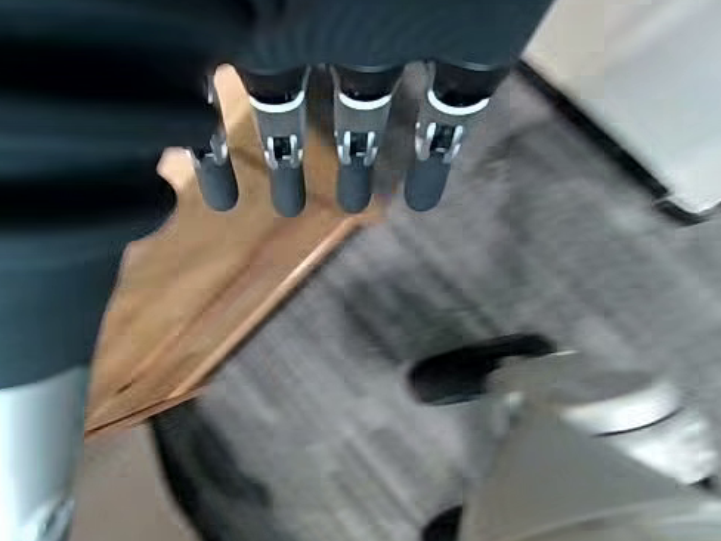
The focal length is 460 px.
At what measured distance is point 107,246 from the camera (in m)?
0.056

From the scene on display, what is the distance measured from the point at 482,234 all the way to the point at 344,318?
22.3cm

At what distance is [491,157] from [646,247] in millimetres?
217

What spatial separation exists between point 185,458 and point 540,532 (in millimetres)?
624

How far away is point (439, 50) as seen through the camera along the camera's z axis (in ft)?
0.267

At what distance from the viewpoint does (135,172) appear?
56mm

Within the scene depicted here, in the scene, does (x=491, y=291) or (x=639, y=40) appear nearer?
(x=639, y=40)

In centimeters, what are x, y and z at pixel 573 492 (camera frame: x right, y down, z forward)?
(12.1, 12.8, 28.4)

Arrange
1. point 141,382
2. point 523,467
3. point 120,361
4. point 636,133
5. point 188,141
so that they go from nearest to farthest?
point 188,141, point 523,467, point 120,361, point 141,382, point 636,133

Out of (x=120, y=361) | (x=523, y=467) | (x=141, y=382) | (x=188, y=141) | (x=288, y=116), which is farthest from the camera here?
(x=141, y=382)

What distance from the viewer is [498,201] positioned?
659 millimetres

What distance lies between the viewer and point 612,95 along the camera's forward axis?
1.917ft

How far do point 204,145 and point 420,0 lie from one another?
0.037 m

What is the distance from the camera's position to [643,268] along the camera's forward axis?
2.064ft

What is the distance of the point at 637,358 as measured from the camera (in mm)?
628

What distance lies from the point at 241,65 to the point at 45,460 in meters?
0.071

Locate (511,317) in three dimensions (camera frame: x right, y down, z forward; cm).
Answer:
(19.8, 6.3, 65.2)

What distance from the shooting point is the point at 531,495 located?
11.61 inches

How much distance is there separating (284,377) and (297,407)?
0.161 feet

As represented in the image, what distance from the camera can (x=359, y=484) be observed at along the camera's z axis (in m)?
0.681

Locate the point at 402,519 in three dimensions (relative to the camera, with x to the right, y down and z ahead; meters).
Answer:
(0.059, 0.356, 0.670)

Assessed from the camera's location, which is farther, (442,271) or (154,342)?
(442,271)

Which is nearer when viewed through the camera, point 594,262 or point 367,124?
point 367,124
